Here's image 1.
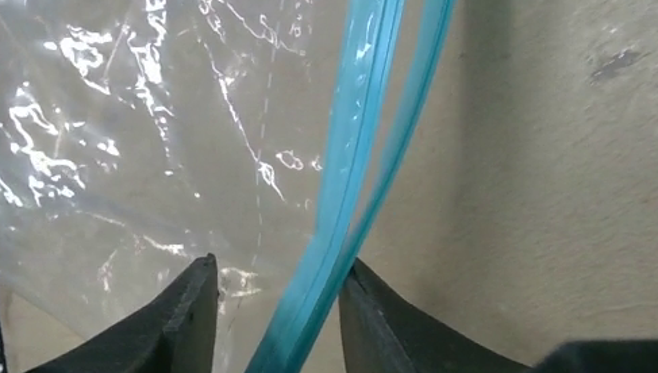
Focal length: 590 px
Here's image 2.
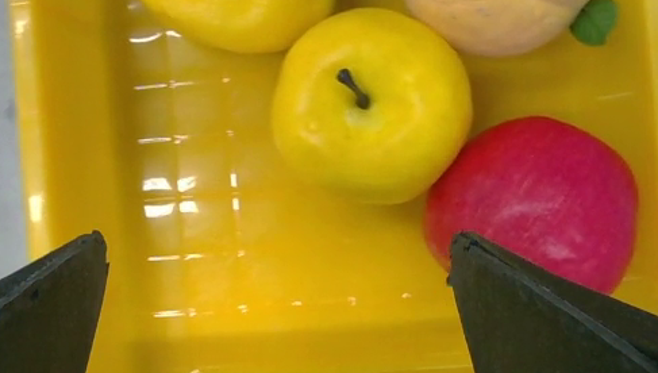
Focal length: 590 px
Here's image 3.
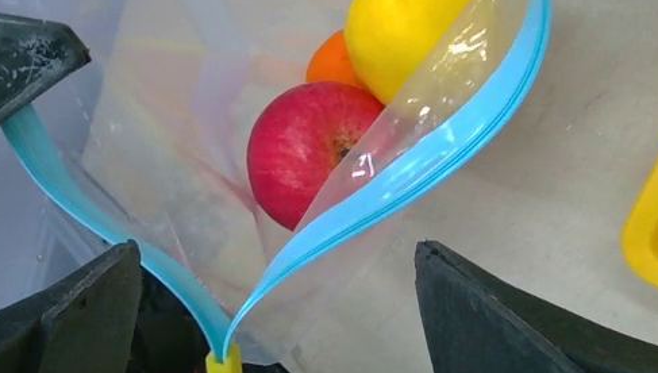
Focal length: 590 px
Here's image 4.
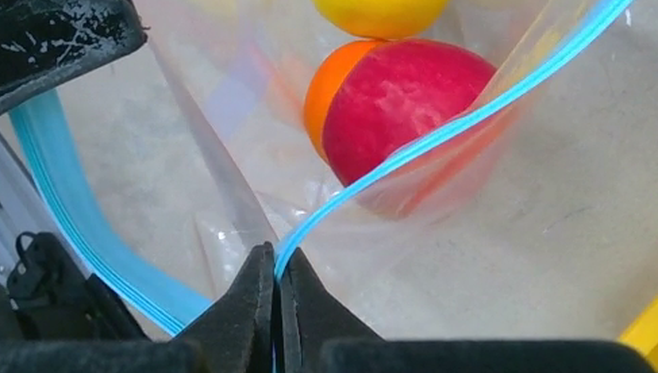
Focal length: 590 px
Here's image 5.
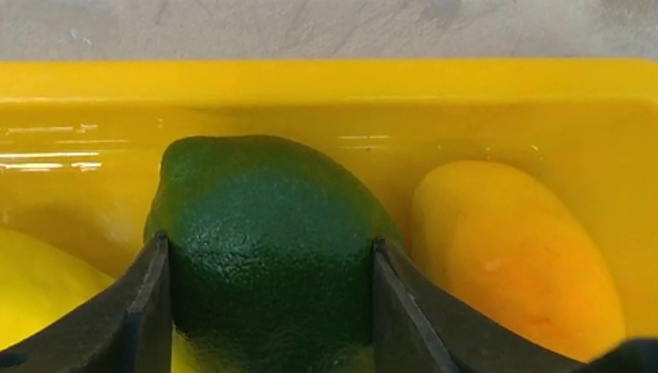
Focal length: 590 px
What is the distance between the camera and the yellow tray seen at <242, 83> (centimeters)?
14.2 centimetres
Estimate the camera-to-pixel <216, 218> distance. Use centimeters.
13.0 centimetres
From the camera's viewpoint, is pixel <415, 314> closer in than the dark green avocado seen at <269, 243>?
Yes
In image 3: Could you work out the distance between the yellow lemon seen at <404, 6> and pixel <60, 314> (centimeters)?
20.4 centimetres
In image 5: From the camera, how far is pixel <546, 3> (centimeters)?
21.9 centimetres
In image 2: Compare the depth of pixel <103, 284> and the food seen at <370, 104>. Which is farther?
The food seen at <370, 104>
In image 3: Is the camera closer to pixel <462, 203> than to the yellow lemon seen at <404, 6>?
No
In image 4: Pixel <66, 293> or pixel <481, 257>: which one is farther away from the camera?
Pixel <66, 293>
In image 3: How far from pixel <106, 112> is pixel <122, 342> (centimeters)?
54.7 centimetres
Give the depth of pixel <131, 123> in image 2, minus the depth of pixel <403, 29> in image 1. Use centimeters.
10.6 centimetres
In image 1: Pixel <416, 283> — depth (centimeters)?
16.9 centimetres
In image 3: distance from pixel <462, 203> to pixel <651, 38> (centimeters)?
13.7 centimetres
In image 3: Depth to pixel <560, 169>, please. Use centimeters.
34.0 centimetres
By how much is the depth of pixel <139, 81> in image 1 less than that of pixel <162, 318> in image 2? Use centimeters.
3.7 centimetres
